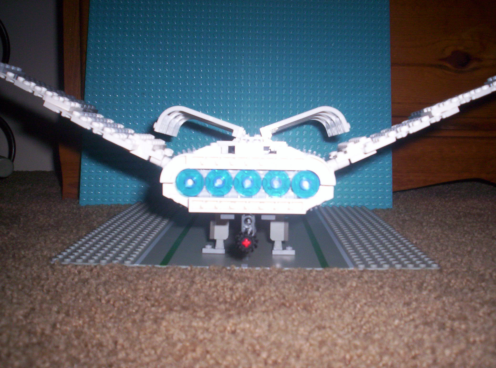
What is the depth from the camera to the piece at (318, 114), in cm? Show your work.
Edge pixels: (259, 128), (350, 125)
Actual size across the view ≈ 6.8 cm
Size in pixels = √((350 − 259)² + (128 − 125)²) = 91 px
Focal length ≈ 530 px
Depth = focal length × actual size / size in pixels = 530 × 6.8 / 91 = 39.6 cm
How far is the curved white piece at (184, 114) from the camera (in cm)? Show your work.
Edge pixels: (153, 127), (244, 128)
Actual size across the view ≈ 6.8 cm
Size in pixels = √((244 − 153)² + (128 − 127)²) = 91 px
Depth = focal length × actual size / size in pixels = 530 × 6.8 / 91 = 39.6 cm
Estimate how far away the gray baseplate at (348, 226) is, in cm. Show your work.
Edge pixels: (53, 259), (438, 264)
Actual size across the view ≈ 34.1 cm
Size in pixels = √((438 − 53)² + (264 − 259)²) = 385 px
Depth = focal length × actual size / size in pixels = 530 × 34.1 / 385 = 46.9 cm
